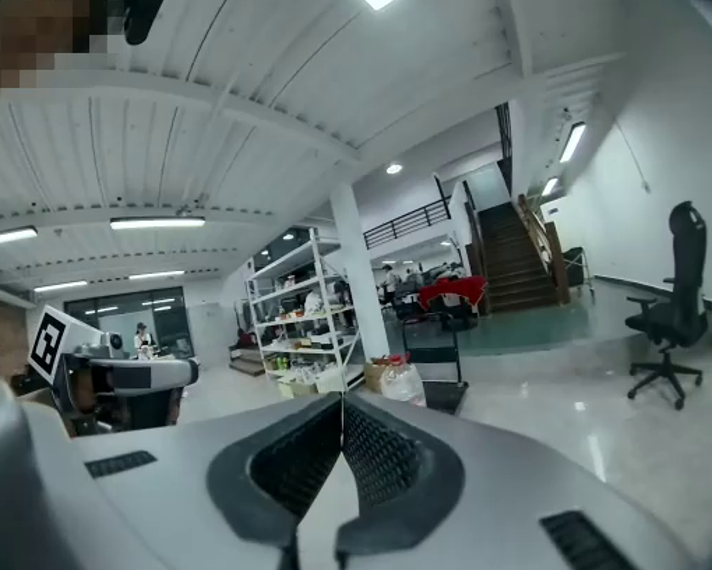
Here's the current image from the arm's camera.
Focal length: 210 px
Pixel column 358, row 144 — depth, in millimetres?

2259 millimetres.

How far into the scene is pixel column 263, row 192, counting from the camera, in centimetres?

275.0 centimetres.

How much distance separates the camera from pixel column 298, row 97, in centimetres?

142.1 centimetres.

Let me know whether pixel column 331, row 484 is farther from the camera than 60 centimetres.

Yes.

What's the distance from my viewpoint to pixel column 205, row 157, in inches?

67.5 inches.

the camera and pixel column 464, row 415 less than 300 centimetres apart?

Yes.

